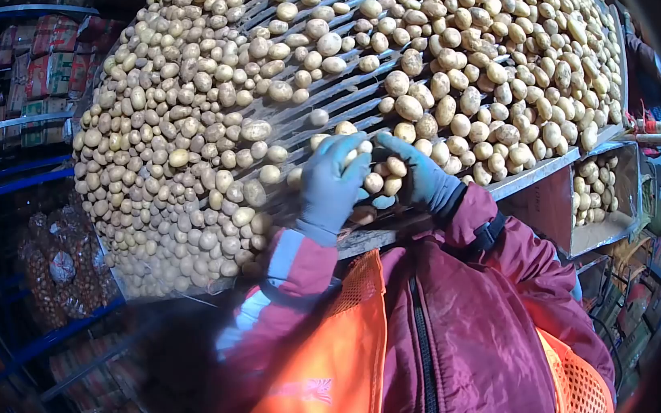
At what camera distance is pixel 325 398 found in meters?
0.156

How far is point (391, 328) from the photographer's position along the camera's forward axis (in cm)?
19.3

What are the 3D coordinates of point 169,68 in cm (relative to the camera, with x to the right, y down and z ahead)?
(-38.6, -34.1, 44.1)

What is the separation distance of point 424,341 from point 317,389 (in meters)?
0.096

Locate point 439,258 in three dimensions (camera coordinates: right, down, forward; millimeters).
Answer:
(130, 61, 272)

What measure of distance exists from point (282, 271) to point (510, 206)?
1015mm

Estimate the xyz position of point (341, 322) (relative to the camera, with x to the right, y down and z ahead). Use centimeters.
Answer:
(1.4, 12.4, 24.4)

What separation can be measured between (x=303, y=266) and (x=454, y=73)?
444mm

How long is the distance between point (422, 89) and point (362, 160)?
21.9cm

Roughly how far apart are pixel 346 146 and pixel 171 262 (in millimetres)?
631

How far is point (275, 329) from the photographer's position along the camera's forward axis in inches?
12.29

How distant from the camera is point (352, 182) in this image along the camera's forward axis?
1.069 feet

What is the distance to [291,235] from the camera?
1.038 ft

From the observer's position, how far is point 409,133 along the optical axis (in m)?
0.433

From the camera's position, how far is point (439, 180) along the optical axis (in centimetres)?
34.4

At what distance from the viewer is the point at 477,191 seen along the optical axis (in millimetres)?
311

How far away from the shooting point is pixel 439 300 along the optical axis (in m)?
0.199
